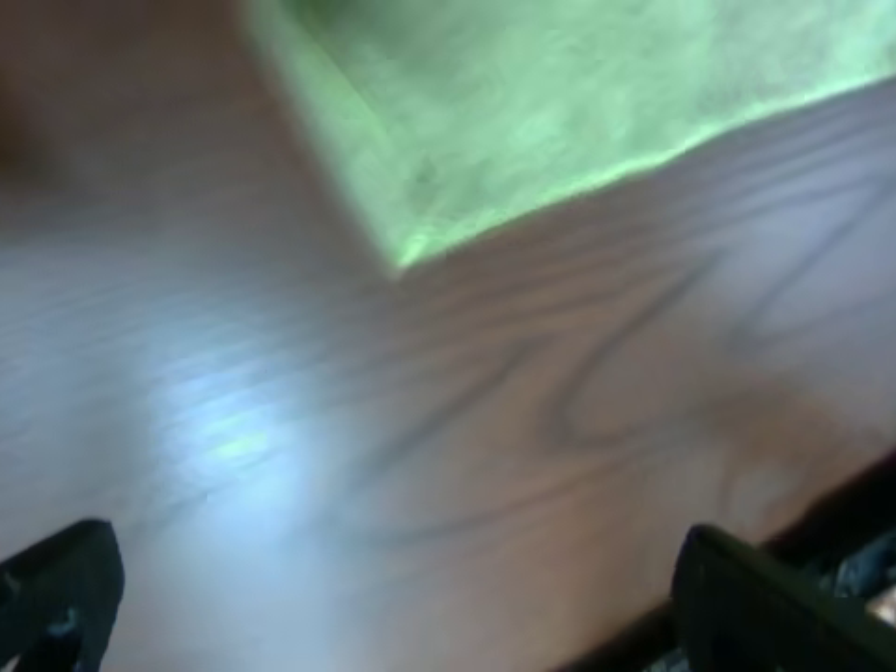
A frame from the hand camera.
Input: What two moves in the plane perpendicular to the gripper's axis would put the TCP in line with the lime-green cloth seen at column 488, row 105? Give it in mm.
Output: right by 29 millimetres, then up by 56 millimetres
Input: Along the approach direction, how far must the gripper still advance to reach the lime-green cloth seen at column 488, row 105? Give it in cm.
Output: 11.3 centimetres
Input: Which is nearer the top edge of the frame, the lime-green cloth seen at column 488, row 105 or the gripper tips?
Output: the lime-green cloth seen at column 488, row 105
